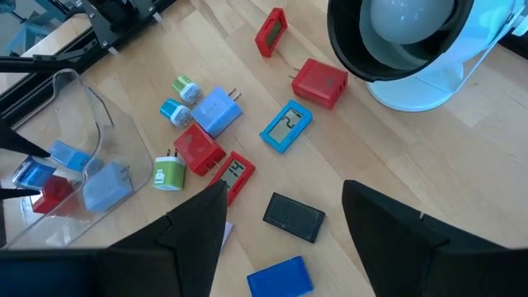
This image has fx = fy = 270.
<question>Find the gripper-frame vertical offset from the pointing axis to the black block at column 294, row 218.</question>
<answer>12.0 cm down</answer>
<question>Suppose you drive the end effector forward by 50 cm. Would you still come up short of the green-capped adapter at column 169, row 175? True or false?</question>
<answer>False</answer>
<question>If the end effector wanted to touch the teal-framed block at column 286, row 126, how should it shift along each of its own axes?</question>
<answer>1.9 cm right, 3.9 cm down and 23.1 cm forward</answer>
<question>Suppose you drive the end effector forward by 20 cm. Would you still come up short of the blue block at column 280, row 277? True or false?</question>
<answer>False</answer>
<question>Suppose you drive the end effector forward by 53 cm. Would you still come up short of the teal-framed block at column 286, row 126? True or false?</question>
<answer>False</answer>
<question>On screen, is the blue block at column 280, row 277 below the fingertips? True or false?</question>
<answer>True</answer>
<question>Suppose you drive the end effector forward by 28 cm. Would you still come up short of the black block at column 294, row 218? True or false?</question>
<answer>False</answer>
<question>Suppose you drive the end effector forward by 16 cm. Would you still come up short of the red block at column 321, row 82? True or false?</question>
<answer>True</answer>
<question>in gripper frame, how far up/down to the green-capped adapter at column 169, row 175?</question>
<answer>9.9 cm down</answer>
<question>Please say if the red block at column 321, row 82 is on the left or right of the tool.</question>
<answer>right</answer>
